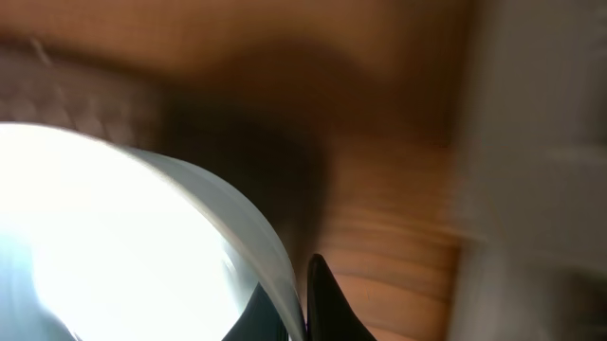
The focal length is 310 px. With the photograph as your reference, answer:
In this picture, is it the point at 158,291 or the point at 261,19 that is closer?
the point at 158,291

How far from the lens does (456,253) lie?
166mm

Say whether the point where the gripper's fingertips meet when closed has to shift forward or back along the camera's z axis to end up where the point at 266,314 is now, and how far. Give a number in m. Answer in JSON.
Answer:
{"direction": "back", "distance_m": 0.036}

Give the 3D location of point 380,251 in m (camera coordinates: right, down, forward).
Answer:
(0.043, 0.045, 0.166)

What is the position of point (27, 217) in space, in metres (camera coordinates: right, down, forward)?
(-0.099, 0.018, 0.111)

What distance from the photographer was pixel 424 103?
0.166m

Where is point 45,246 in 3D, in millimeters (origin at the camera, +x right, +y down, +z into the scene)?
(-95, 29, 114)

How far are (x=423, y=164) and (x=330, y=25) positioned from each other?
0.297ft

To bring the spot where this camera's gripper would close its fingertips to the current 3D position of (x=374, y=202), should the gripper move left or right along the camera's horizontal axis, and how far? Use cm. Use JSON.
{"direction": "right", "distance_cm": 4.0}

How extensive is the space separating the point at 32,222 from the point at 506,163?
0.217 m

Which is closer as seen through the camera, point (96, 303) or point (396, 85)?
point (96, 303)

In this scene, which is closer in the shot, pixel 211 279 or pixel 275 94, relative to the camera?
pixel 211 279

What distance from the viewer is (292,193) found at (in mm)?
165

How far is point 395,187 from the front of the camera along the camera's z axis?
166mm

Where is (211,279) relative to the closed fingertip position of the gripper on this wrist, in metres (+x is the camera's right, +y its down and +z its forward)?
(-0.034, 0.008, 0.024)

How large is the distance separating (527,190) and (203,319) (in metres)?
0.174

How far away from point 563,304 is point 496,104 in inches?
4.52

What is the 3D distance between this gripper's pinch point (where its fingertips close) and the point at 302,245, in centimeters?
7.1

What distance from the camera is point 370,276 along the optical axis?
0.545 ft

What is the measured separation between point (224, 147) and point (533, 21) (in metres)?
0.179

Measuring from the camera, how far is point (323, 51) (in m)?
0.166

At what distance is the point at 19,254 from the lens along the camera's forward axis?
0.373ft

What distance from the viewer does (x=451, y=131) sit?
0.546 feet

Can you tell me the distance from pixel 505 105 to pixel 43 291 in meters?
0.229

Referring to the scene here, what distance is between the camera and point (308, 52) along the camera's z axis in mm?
166
